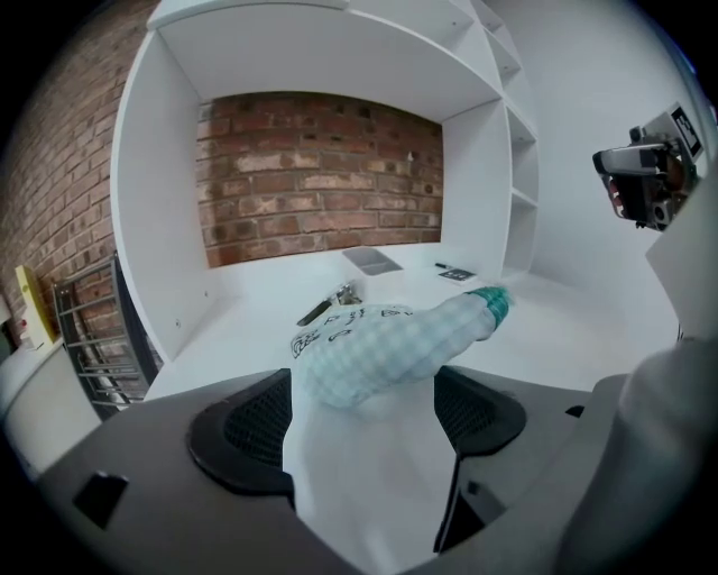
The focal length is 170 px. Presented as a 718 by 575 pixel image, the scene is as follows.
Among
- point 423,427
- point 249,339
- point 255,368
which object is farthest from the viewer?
point 249,339

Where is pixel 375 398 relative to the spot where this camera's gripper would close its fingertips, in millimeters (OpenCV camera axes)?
(2, 55, 37)

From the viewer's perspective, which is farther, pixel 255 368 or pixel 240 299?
pixel 240 299

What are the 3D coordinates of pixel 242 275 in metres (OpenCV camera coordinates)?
(-0.290, -0.025, 0.352)

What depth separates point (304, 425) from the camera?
11.9 centimetres

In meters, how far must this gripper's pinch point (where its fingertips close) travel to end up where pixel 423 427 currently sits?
0.08

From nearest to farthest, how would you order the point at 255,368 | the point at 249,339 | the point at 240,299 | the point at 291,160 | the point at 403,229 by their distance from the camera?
the point at 255,368 < the point at 249,339 < the point at 240,299 < the point at 291,160 < the point at 403,229

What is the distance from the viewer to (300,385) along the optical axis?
0.520 feet

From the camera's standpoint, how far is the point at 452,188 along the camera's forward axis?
45.8cm

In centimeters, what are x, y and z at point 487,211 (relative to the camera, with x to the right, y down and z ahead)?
(32.9, -20.1, 37.8)

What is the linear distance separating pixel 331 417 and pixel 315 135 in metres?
0.60

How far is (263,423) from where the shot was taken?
0.05 m

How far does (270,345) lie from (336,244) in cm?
36.5

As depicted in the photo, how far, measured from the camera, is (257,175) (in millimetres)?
353

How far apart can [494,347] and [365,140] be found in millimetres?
607

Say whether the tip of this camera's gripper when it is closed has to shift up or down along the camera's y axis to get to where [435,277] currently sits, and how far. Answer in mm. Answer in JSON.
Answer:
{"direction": "up", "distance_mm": 76}

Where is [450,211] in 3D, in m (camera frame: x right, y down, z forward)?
(0.276, -0.242, 0.492)

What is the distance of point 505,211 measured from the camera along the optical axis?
0.33m

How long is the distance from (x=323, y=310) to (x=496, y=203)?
0.49 metres

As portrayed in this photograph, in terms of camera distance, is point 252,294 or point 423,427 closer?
point 423,427

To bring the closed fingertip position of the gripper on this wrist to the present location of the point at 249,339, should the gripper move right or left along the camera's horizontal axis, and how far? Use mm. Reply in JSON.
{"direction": "left", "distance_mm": 182}

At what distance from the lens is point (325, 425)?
121 millimetres

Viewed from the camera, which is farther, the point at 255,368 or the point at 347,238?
the point at 347,238

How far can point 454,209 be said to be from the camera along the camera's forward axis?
1.553 ft

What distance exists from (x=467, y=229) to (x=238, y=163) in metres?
0.66

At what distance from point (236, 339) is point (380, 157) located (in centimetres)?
60.6

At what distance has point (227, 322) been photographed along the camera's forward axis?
25.1 cm
